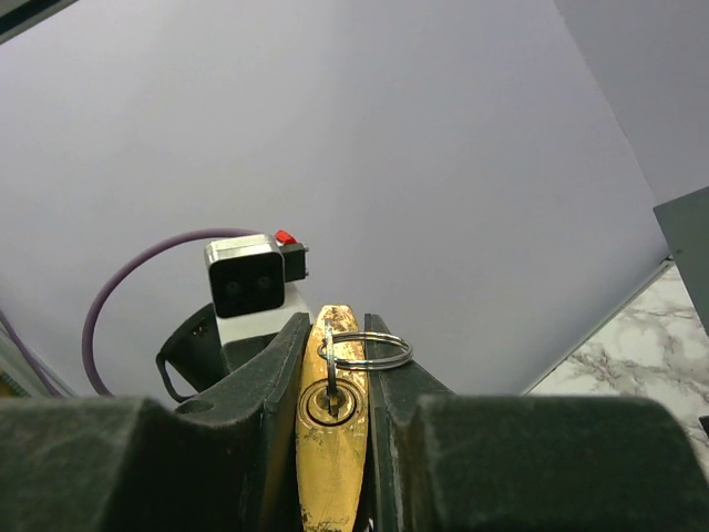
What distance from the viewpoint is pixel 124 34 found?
0.598 meters

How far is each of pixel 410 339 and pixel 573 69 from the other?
58.3cm

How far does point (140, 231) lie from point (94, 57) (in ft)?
0.798

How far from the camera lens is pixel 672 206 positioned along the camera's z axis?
439mm

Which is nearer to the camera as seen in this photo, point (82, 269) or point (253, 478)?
point (253, 478)

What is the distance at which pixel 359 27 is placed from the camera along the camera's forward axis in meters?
0.684

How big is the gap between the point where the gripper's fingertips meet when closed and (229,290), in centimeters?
12.2

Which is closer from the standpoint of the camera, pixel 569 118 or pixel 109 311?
pixel 109 311

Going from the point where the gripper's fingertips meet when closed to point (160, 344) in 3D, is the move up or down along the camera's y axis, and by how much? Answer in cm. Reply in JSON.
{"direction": "down", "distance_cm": 9.4}

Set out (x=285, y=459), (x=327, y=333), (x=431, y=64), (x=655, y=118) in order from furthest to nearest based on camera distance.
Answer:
(x=655, y=118), (x=431, y=64), (x=327, y=333), (x=285, y=459)

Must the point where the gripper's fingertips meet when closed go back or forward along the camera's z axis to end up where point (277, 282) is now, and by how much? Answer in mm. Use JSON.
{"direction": "forward", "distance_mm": 109}

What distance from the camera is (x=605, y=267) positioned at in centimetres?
87.0

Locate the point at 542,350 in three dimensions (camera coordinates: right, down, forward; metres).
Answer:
(0.363, 0.162, 0.851)

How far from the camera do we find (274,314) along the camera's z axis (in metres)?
0.264

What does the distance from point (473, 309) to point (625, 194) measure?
0.399m

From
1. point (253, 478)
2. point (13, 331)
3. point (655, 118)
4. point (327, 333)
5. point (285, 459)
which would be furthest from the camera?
point (655, 118)

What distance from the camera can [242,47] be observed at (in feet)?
2.102

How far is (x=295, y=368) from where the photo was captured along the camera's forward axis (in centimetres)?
10.4

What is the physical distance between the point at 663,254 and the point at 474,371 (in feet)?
1.601

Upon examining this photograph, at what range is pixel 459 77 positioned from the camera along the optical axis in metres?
0.739

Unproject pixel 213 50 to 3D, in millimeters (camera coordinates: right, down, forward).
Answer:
(-211, -319, 631)

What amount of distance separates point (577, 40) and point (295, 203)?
1.991 feet

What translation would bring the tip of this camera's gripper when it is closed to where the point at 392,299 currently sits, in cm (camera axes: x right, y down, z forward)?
(6.7, 3.5, 60.7)

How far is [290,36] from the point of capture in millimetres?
658

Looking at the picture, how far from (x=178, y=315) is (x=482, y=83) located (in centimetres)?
63.1

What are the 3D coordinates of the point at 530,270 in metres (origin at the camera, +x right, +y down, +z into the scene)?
(0.328, 0.005, 0.823)
